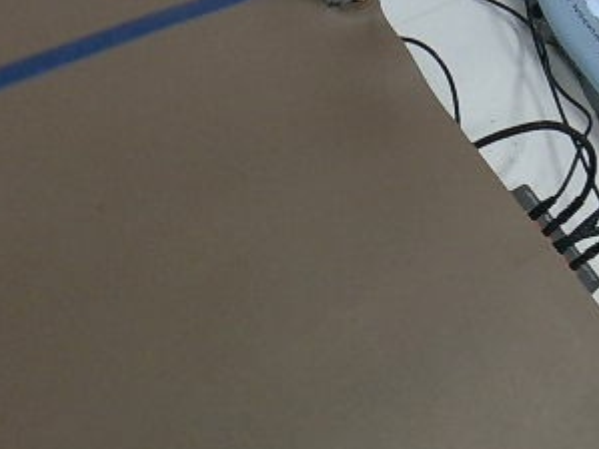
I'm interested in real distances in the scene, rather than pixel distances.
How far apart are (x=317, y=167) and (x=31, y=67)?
14.2 cm

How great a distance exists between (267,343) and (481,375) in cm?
11.6

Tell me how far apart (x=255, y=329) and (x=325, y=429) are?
0.056 meters

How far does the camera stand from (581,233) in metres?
0.574

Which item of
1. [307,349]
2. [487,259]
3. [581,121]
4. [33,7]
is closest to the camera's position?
[307,349]

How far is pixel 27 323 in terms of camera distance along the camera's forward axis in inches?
15.43

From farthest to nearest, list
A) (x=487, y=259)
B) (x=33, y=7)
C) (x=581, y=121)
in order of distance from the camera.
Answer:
(x=581, y=121), (x=487, y=259), (x=33, y=7)

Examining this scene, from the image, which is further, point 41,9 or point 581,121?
point 581,121

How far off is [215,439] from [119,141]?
148 mm

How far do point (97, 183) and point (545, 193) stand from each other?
1.228 ft

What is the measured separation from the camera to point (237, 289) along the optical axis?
0.435 meters

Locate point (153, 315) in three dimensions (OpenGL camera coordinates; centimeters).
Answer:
(-6.3, -4.0, -41.4)

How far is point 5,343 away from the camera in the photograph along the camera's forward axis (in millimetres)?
384

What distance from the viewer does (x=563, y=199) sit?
0.685 m

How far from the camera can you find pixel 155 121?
463 mm

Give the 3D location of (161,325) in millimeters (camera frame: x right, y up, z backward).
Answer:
(-60, -45, -413)

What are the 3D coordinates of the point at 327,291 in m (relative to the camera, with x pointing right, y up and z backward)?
(0.014, -0.033, -0.453)

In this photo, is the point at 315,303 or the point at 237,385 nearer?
the point at 237,385

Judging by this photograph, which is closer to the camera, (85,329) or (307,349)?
(85,329)

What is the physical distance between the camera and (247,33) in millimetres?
511

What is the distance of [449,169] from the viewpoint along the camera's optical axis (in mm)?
522

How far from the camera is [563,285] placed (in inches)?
20.28

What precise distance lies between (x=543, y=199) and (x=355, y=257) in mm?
266
